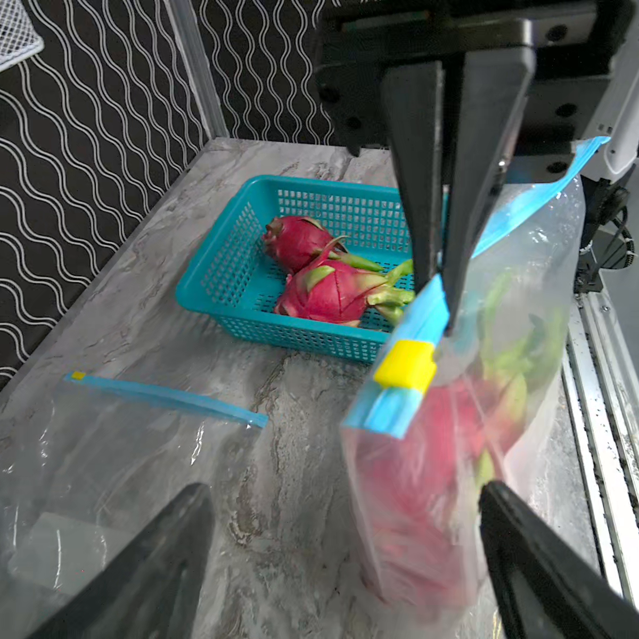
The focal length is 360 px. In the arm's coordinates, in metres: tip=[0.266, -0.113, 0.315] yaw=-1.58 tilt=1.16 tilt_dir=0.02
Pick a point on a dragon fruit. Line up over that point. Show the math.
Dragon fruit: at (294, 236)
Going straight down, the gripper lands at: (369, 587)
Error right in the picture ≈ -0.092 m
Error up in the picture ≈ 0.373 m
Picture right, in the arm's axes = (cos(yaw), sin(yaw)) = (cos(-1.58), sin(-1.58)) = (-0.009, -1.000)
Picture up, in the arm's axes = (-sin(yaw), cos(yaw)) = (1.000, -0.009)
Move = error right × picture right + error up × picture up = -0.092 × (-0.009, -1.000) + 0.373 × (1.000, -0.009) = (0.374, 0.089) m
Target = tip + move = (0.266, -0.113) + (0.374, 0.089) = (0.640, -0.024) m
Distance to move = √(0.374² + 0.089²) = 0.384 m
Lined up before the move (within 0.02 m)? 0.384 ≥ 0.02, so no
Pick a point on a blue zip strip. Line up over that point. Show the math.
Blue zip strip: at (160, 395)
Going straight down, the gripper lands at: (369, 587)
Error right in the picture ≈ -0.260 m
Error up in the picture ≈ 0.183 m
Picture right, in the arm's axes = (cos(yaw), sin(yaw)) = (cos(-1.58), sin(-1.58)) = (-0.009, -1.000)
Picture up, in the arm's axes = (-sin(yaw), cos(yaw)) = (1.000, -0.009)
Move = error right × picture right + error up × picture up = -0.260 × (-0.009, -1.000) + 0.183 × (1.000, -0.009) = (0.185, 0.258) m
Target = tip + move = (0.266, -0.113) + (0.185, 0.258) = (0.451, 0.145) m
Distance to move = √(0.185² + 0.258²) = 0.317 m
Lined up before the move (within 0.02 m)? 0.317 ≥ 0.02, so no
